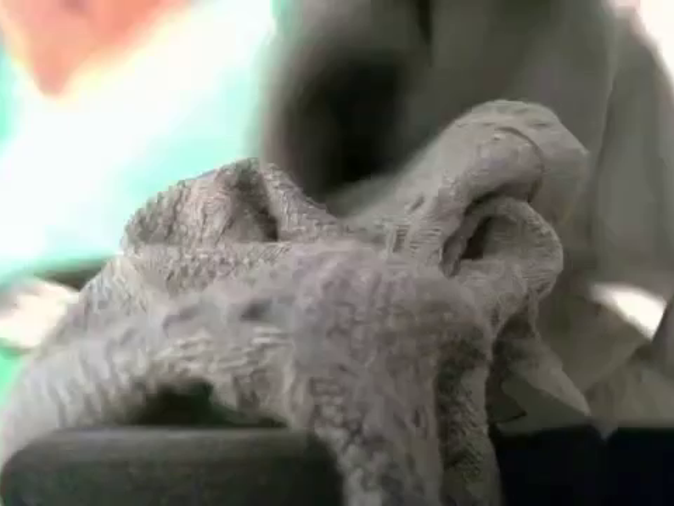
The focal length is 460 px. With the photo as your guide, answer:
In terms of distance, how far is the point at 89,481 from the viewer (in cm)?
3.7

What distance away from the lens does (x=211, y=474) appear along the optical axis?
0.036 meters

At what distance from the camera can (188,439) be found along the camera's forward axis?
35 mm

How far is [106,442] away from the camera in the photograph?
36 millimetres

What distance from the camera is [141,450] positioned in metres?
0.035

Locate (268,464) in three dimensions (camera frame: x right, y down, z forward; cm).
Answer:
(-0.5, 1.7, 3.6)

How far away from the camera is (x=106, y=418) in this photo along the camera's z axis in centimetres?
6.5

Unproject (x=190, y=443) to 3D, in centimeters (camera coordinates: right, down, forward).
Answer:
(-1.1, 1.5, 3.5)

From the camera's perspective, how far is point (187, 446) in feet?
0.116

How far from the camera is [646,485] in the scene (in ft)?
0.115

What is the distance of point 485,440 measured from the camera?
0.192 feet
